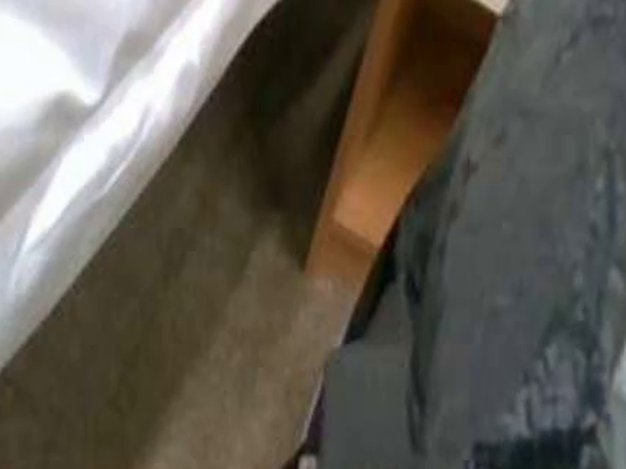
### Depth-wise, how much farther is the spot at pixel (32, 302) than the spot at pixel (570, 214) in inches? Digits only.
4.3

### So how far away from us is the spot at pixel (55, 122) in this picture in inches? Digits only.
6.6

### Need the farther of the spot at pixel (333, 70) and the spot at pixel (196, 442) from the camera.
spot at pixel (333, 70)

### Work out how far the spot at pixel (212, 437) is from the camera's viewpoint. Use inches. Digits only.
23.1

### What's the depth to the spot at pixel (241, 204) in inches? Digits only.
28.2

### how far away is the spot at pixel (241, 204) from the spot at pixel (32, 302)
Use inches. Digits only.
21.0

